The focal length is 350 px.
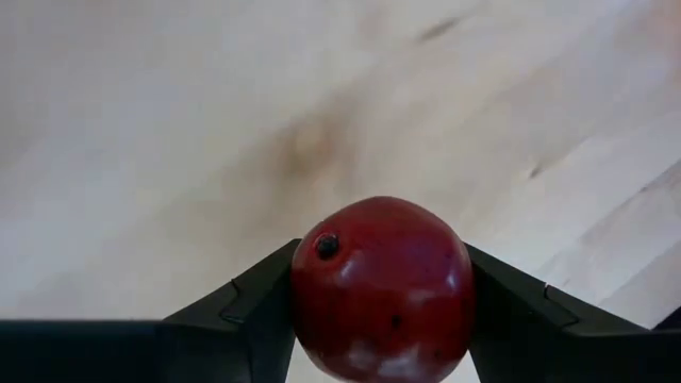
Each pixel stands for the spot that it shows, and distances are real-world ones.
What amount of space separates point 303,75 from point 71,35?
8.7cm

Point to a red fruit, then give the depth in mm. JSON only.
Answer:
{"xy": [384, 287], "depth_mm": 72}

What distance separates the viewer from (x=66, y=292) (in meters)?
0.14

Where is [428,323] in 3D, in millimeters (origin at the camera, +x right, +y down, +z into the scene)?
(18, 27, 72)

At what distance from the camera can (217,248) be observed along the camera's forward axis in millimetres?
153

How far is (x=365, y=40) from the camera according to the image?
0.491ft

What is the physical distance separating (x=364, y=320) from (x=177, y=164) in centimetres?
11.0

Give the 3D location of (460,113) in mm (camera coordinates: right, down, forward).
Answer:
(56, -39, 165)

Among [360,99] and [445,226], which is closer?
[445,226]

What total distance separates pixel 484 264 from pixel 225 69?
0.12 m

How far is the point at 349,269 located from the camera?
0.07 m

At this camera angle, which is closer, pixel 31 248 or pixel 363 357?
pixel 363 357

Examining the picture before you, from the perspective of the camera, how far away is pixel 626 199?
7.69 inches

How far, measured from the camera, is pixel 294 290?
0.268 feet

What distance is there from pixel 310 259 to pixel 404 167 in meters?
0.10

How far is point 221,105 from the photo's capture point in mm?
143

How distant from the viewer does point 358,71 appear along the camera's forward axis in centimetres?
15.2

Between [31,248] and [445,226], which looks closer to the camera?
[445,226]
